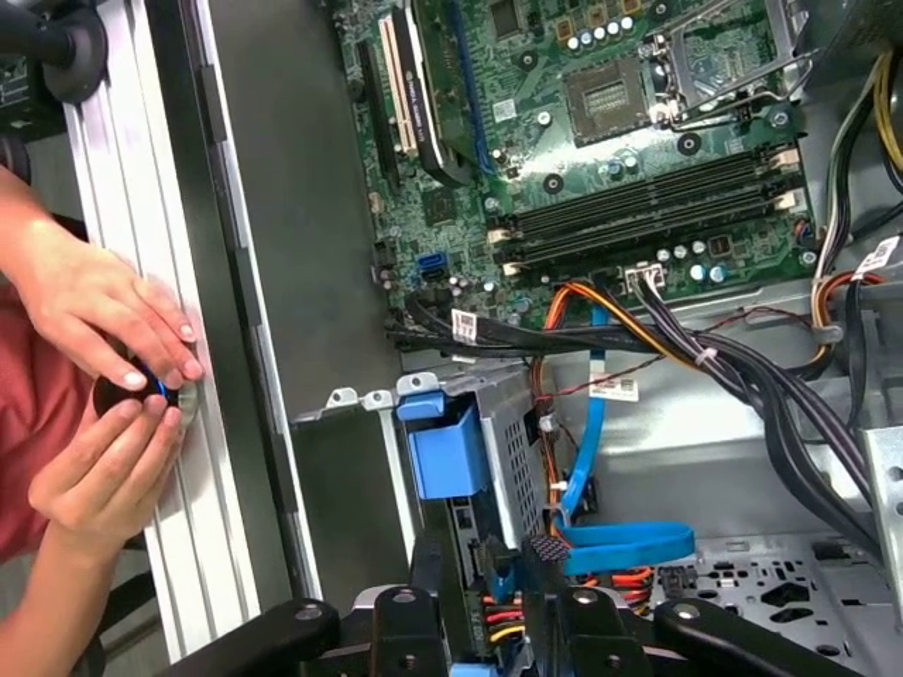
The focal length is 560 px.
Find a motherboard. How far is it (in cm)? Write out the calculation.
Pixel: (553, 141)
Endpoints: (363, 162), (800, 162)
Apparent size = 800 - 363 = 437 px
Real size ~ 25.1 cm
Distance = focal length * real size / apparent size = 560 * 25.1 / 437 = 32.2 cm
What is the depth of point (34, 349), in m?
0.649
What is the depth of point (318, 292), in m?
0.285
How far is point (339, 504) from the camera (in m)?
0.276
